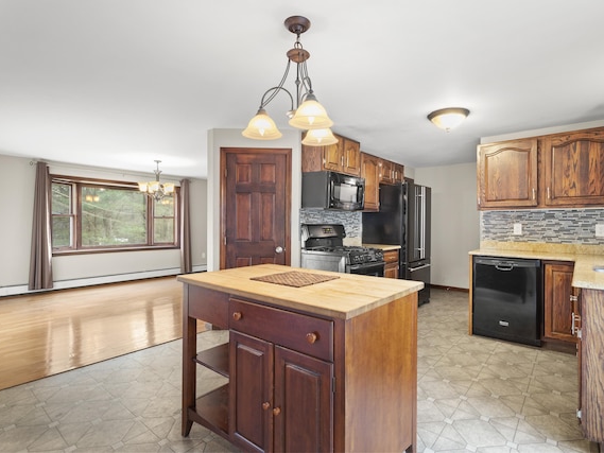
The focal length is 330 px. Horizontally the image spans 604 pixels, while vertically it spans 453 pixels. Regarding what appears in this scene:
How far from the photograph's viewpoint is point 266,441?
4.73 feet

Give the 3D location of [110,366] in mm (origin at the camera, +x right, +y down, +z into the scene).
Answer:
(-1613, 1187, 2906)

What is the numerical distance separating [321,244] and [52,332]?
124 inches

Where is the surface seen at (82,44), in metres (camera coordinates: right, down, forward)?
(-1.34, -1.12, 2.10)

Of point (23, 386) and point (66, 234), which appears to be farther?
point (66, 234)

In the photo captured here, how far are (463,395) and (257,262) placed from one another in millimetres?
2360

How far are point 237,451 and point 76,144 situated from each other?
4616mm

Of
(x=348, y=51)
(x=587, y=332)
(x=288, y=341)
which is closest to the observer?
(x=288, y=341)

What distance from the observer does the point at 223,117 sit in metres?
3.47

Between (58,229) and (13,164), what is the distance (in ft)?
4.03

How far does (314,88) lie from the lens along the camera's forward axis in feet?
8.73

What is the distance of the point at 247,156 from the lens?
3.80 meters

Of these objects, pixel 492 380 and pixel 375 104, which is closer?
pixel 492 380

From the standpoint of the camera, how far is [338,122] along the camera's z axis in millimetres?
3530

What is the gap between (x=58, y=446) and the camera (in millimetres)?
1880

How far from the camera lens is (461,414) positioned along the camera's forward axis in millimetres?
2050

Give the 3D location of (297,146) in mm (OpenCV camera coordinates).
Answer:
(-40, -906, 3806)

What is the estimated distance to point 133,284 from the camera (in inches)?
259

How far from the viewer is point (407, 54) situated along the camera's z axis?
2116mm

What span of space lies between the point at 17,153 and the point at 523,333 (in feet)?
23.5

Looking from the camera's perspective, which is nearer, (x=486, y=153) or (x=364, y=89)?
(x=364, y=89)

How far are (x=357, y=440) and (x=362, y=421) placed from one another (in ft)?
0.22

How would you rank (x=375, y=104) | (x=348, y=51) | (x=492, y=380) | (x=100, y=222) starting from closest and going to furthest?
(x=348, y=51), (x=492, y=380), (x=375, y=104), (x=100, y=222)
